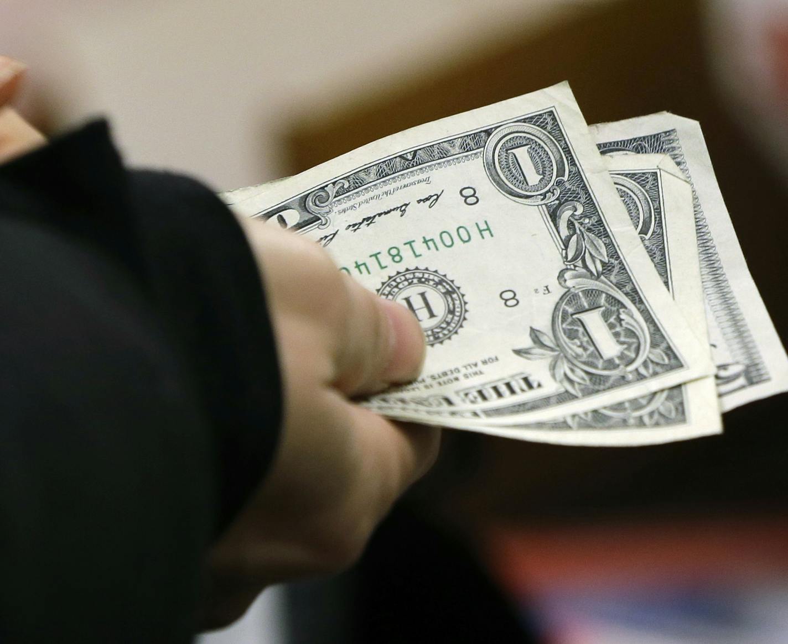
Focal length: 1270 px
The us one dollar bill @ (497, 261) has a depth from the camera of 260 mm.
